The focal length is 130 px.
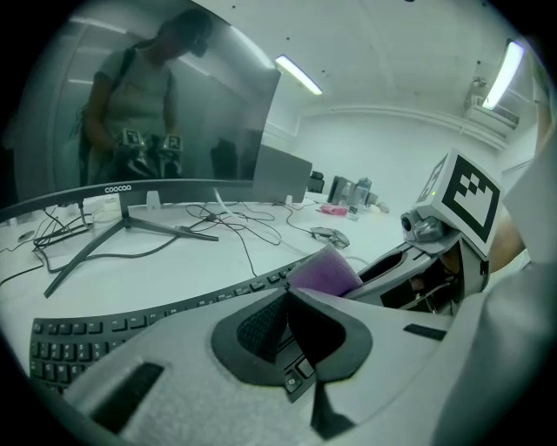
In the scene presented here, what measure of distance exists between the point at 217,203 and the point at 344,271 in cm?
47.1

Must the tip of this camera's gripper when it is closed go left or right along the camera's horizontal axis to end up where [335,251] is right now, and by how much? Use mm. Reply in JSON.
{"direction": "right", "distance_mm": 49}

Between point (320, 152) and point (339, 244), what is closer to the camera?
point (339, 244)

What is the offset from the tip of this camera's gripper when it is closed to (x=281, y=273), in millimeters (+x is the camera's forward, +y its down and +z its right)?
(64, 17, -10)

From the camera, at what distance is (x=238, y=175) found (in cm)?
32.0

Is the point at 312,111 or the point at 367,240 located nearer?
the point at 367,240

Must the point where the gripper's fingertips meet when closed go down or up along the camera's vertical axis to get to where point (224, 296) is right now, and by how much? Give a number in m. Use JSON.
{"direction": "down", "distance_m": 0.023}

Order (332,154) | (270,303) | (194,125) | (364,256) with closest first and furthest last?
(270,303) → (194,125) → (364,256) → (332,154)

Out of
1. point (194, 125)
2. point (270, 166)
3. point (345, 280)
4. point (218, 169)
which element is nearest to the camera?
point (345, 280)

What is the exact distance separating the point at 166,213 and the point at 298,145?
13.294 feet

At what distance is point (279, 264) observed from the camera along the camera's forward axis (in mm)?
241

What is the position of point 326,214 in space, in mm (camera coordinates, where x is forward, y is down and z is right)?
(708, -43, 243)

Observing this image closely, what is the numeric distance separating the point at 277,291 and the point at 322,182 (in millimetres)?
3359

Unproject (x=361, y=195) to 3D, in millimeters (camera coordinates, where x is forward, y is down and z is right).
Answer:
(706, -160, 466)

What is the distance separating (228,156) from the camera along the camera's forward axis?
272 mm

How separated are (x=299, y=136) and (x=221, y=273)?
4.256m

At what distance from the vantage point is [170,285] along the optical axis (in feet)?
0.442

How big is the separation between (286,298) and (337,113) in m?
4.049

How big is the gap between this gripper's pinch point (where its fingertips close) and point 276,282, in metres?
0.056

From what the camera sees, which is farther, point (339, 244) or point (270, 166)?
point (270, 166)

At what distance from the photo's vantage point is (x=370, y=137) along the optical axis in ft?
7.475

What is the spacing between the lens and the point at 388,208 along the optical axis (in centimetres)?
205.3

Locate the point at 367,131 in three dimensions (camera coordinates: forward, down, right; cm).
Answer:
(228.6, -201.6, 188.2)

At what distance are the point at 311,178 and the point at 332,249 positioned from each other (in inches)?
125.95

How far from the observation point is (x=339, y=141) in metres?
2.754

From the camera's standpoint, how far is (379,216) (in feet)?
3.954

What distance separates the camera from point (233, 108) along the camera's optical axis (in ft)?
0.727
